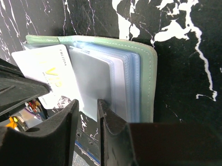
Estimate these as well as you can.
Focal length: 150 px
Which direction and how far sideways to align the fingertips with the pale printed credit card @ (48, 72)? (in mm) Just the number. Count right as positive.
-41
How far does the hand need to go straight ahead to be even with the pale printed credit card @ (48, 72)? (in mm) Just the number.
29
